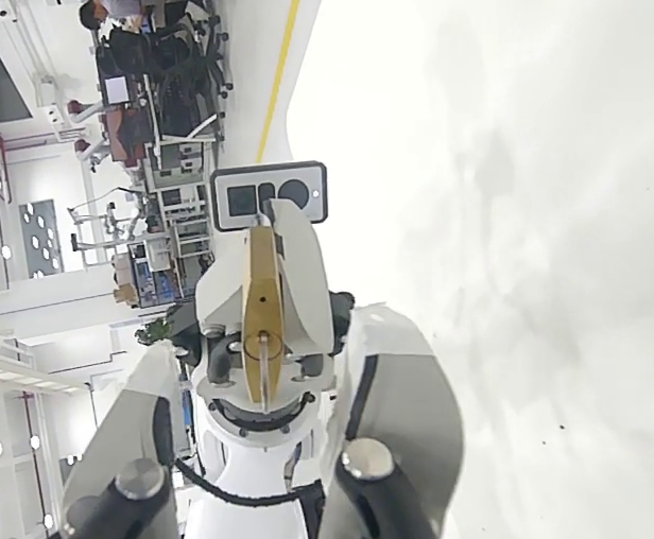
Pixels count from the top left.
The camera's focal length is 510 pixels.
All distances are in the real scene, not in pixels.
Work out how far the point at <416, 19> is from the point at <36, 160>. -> Approx. 7636 millimeters.
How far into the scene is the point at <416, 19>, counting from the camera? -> Approx. 394 millimeters.
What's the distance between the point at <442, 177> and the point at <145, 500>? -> Approx. 347 millimeters.
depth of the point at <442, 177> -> Approx. 398 millimeters.
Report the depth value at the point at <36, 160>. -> Approx. 6711 millimeters.
